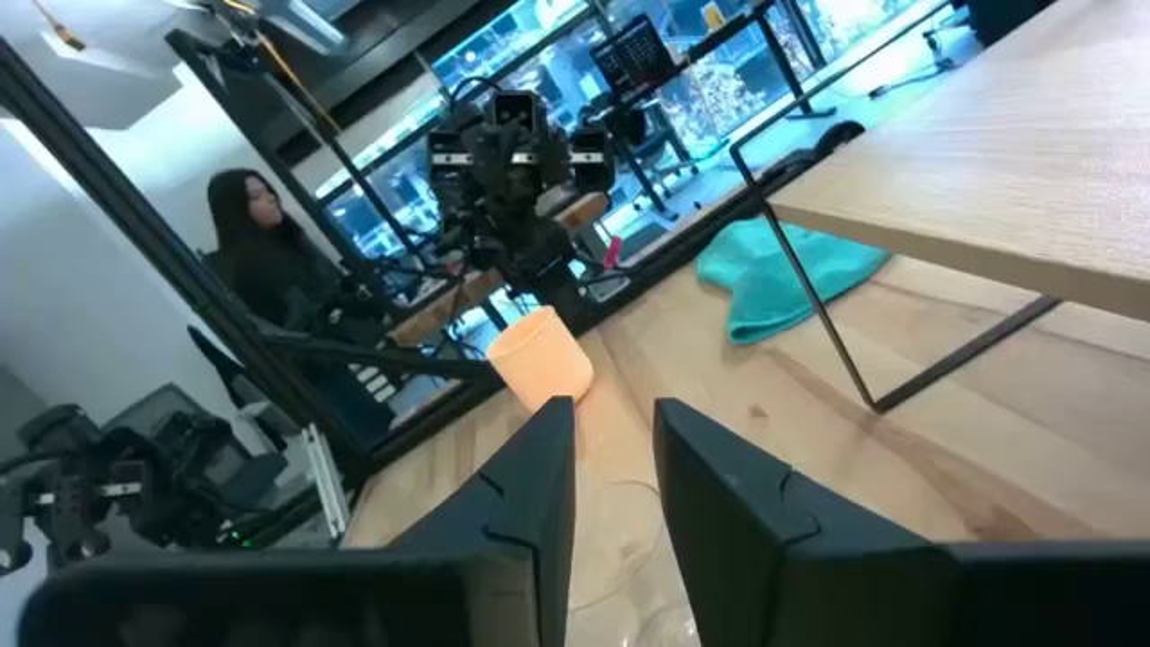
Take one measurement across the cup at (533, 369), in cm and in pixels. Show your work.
Real size ≈ 8.4 cm
Opposite edges: (508, 387), (576, 340)
Size in the image = sqrt((576 - 508)^2 + (387 - 340)^2) = 83 px
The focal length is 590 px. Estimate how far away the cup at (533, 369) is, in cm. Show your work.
Distance = focal length * real size / size in the image = 590 * 8.4 / 83 = 59.7 cm
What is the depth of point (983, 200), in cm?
18.1
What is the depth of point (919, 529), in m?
0.268
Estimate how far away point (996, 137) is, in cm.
21.0
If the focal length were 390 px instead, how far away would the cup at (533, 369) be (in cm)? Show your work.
Distance = focal length * real size / size in the image = 390 * 8.4 / 83 = 39.5 cm
